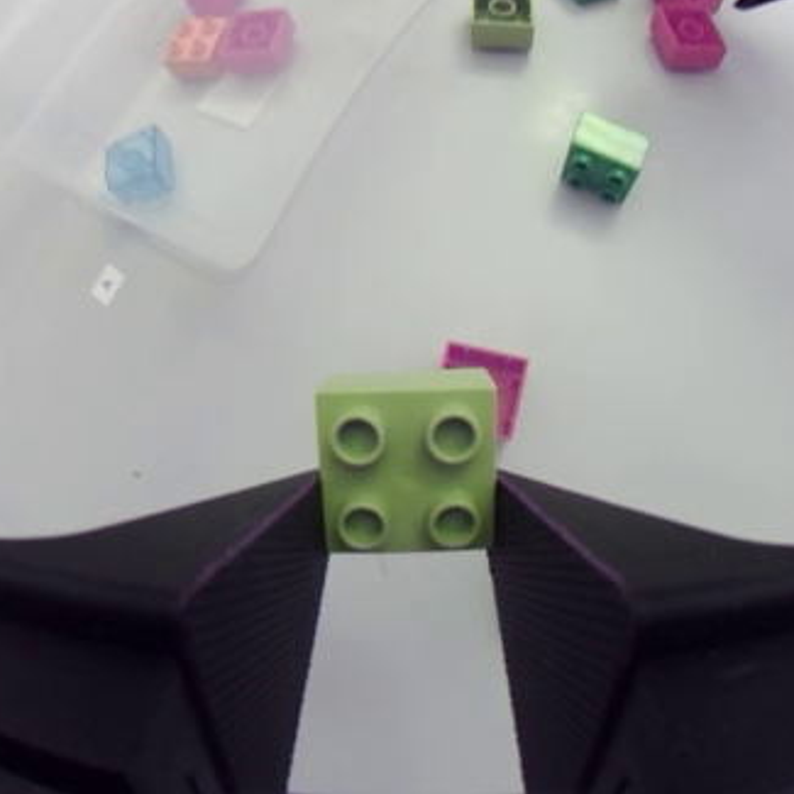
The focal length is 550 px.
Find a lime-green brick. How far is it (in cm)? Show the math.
Position in the image: (406, 423)
Edges: (321, 467), (492, 456)
Size in pixels = √((492 - 321)² + (467 - 456)²) = 171 px
Physical size ≈ 3.0 cm
Depth = focal length × physical size / size in pixels = 550 × 3.0 / 171 = 9.6 cm
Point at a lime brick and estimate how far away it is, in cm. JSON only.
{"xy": [504, 1], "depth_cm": 24.3}
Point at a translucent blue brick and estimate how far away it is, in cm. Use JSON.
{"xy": [140, 172], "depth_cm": 24.2}
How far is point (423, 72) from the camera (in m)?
0.26
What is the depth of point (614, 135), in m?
0.21
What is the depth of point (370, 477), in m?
0.10
